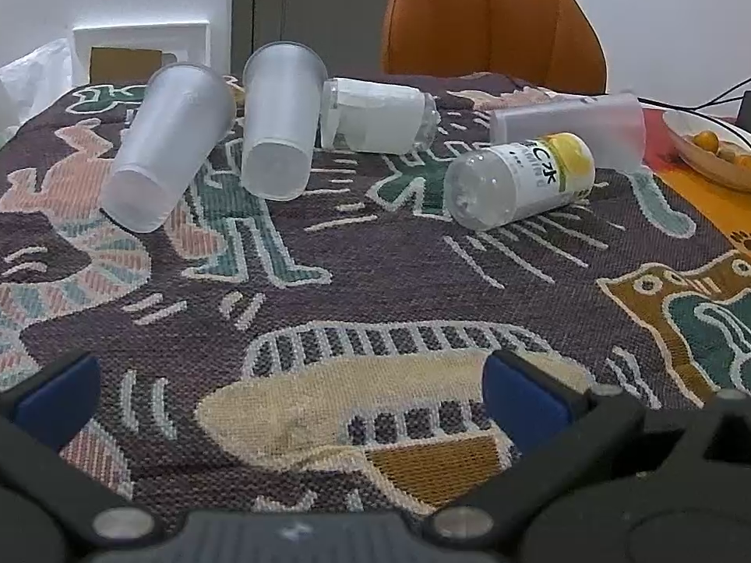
Q1. How wide is the frosted plastic cup near (185, 113), so I know how far to open the claw?
A1. 6.2 centimetres

Q2. distance from camera to the patterned woven cloth?
A2. 31.3 centimetres

